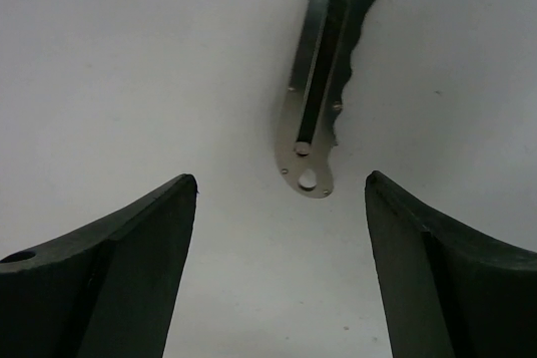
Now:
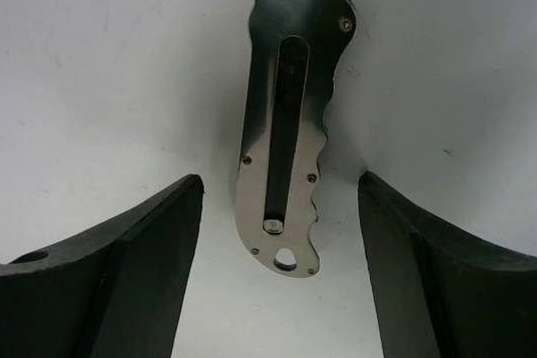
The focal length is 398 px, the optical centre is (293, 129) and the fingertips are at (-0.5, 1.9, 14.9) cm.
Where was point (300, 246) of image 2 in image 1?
[320, 167]
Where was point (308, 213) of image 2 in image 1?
[330, 138]
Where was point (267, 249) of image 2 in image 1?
[295, 169]
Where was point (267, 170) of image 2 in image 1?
[306, 100]
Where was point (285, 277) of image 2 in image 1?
[304, 197]
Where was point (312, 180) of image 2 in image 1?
[336, 110]
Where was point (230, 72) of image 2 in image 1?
[289, 20]
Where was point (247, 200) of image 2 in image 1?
[286, 124]
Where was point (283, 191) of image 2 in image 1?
[314, 118]
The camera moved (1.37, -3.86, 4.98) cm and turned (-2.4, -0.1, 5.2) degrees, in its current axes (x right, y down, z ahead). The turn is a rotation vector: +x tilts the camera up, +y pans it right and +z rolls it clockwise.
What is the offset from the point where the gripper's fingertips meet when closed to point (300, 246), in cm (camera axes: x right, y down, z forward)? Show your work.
In image 1: (320, 167)
Lens distortion: small
Corrected for the turn = (320, 167) rotated by (2.4, 0.1, -5.2) degrees = (323, 148)
Parallax in y = 148 - 246 = -98 px
Pixels from centre = 148 - 129 = 19 px
Depth = (focal length * move down - pixels from centre * move ahead) / parallax = (398 * (-3.86) - 19 * 4.98) / (-98) = (-1536.28 - 94.62) / (-98) = -1630.9 / (-98) = 16.6 cm
Right of the camera = (x - centre x) * depth / focal length = (300 - 293) * 16.6 / 398 = 0.3 cm
Down from the camera = (y - centre y) * depth / focal length = (246 - 129) * 16.6 / 398 = 4.9 cm
From the fingertips = (right, down, depth) - fingertips = (0.3, 4.9, 16.6) - (-0.5, 1.9, 14.9) = (0.8, 3.0, 1.7) cm
Between the fingers? no
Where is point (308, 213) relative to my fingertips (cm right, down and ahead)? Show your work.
In image 1: (330, 138)
Lens distortion: small
Corrected for the turn = (330, 138) rotated by (2.4, 0.1, -5.2) degrees = (331, 118)
Parallax in y = 118 - 213 = -95 px
Pixels from centre = 118 - 129 = -11 px
Depth = (focal length * move down - pixels from centre * move ahead) / parallax = (398 * (-3.86) - (-11) * 4.98) / (-95) = (-1536.28 - (-54.78)) / (-95) = -1481.5 / (-95) = 15.6 cm
Right of the camera = (x - centre x) * depth / focal length = (308 - 293) * 15.6 / 398 = 0.6 cm
Down from the camera = (y - centre y) * depth / focal length = (213 - 129) * 15.6 / 398 = 3.3 cm
From the fingertips = (right, down, depth) - fingertips = (0.6, 3.3, 15.6) - (-0.5, 1.9, 14.9) = (1.1, 1.4, 0.7) cm
Between the fingers? maybe
